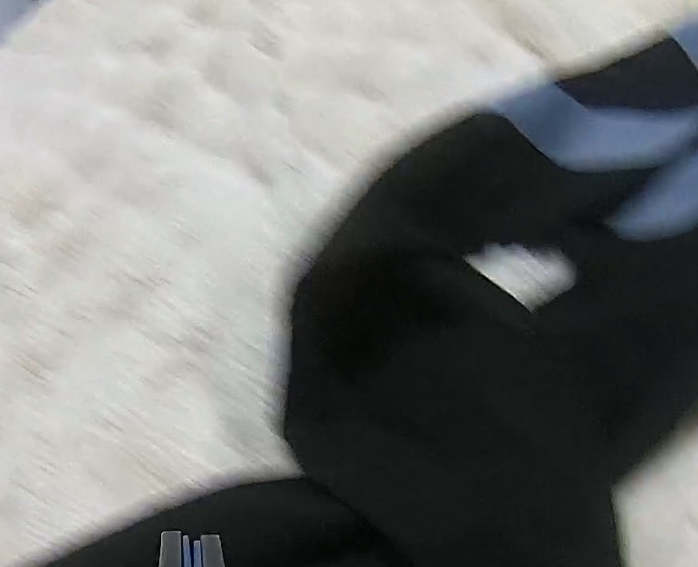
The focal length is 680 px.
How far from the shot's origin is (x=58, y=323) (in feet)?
1.13

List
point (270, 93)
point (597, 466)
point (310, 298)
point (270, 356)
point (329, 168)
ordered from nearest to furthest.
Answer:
point (597, 466)
point (310, 298)
point (270, 356)
point (329, 168)
point (270, 93)

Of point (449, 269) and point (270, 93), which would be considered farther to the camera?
point (270, 93)

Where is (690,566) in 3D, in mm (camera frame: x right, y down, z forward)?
(118, 84, 192)

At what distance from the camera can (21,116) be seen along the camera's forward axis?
547 millimetres

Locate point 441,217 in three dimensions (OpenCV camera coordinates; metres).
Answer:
(0.041, -0.029, 0.297)

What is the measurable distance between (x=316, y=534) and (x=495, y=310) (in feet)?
0.36

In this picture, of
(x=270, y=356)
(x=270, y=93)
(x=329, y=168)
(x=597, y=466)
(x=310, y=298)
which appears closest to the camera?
(x=597, y=466)

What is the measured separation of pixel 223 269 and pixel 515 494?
8.06 inches

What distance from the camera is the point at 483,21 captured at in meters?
0.50

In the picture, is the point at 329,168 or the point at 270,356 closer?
the point at 270,356

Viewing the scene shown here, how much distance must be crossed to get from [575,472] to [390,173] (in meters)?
0.15

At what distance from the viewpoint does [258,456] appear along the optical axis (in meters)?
0.25

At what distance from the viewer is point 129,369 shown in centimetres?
30.9

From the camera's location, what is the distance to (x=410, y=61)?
473mm

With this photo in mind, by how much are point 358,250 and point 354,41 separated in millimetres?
317

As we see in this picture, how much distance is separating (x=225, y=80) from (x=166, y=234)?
17.4 cm

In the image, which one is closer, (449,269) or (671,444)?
(671,444)

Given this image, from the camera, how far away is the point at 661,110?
13.91 inches

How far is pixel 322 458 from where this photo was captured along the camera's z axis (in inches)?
9.10

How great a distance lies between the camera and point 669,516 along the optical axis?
0.21 m

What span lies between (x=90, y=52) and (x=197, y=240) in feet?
1.10

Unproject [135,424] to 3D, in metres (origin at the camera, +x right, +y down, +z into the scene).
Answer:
(-0.093, 0.061, 0.285)
